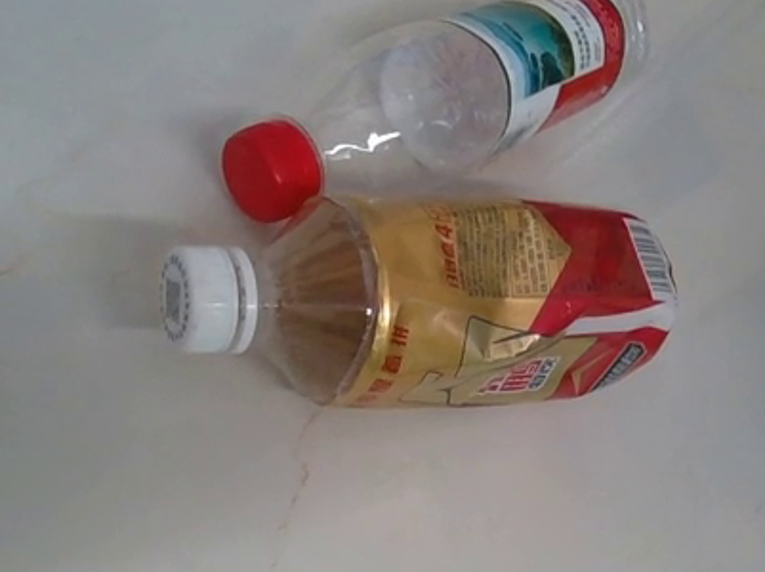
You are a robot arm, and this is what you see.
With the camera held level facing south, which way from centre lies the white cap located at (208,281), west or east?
east
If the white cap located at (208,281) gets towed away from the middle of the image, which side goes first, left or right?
left
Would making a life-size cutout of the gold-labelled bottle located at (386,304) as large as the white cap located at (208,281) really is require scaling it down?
yes
